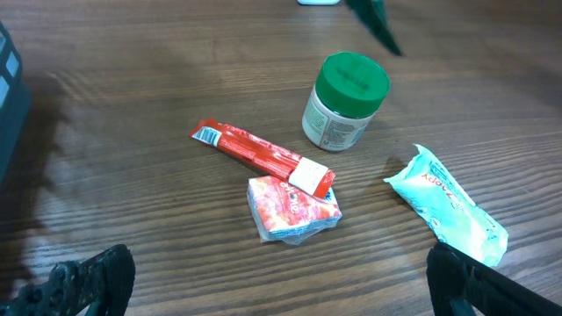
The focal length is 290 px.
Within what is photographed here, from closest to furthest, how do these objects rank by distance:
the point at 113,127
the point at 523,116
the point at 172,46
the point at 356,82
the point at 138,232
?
the point at 138,232, the point at 356,82, the point at 113,127, the point at 172,46, the point at 523,116

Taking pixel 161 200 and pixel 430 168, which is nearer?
pixel 161 200

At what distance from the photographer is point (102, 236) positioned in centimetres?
22.9

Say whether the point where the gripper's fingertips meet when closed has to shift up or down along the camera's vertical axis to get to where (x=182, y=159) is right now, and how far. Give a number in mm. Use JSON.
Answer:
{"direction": "up", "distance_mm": 33}

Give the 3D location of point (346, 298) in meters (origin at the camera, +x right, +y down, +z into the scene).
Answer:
(0.054, 0.117, 0.236)

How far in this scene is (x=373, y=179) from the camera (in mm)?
306

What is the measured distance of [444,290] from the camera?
0.270ft

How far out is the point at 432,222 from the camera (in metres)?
0.28

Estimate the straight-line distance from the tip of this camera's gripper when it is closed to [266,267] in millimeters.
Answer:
155

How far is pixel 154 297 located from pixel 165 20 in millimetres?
348

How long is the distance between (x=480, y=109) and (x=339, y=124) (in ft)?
0.88

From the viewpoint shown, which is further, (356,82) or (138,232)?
(356,82)

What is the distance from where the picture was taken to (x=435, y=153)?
1.126 feet

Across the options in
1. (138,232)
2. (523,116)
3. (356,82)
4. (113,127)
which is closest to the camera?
(138,232)

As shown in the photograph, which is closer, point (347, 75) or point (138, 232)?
point (138, 232)

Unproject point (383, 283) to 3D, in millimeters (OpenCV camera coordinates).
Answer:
(89, 109, 249)

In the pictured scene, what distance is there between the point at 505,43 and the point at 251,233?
59.2 centimetres

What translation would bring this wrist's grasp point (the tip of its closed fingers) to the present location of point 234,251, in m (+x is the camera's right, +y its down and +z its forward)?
(-0.039, 0.045, 0.146)

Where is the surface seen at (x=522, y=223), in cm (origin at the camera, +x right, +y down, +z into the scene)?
(26.5, 7.1, 31.0)

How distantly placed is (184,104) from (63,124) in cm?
11.7

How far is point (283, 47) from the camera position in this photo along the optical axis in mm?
402

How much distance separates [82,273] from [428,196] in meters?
0.28

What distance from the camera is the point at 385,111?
0.37m

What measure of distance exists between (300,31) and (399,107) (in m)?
0.19

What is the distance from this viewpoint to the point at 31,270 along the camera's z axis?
0.21 m

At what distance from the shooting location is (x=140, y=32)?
1.205 feet

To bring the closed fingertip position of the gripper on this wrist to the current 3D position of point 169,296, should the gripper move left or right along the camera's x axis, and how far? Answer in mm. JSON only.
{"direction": "left", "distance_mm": 84}
